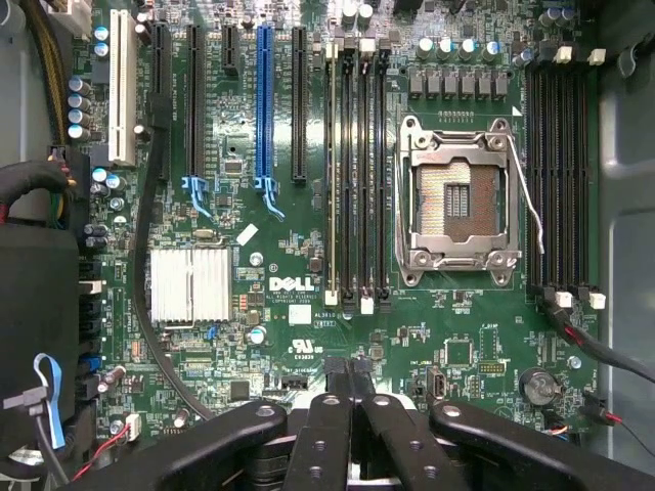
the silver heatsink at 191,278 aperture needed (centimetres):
4.6
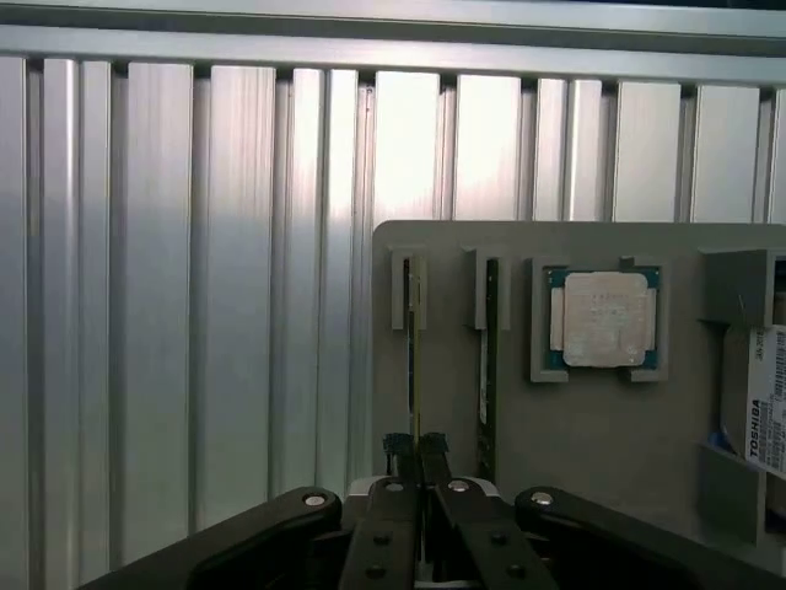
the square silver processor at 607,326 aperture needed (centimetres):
4.6
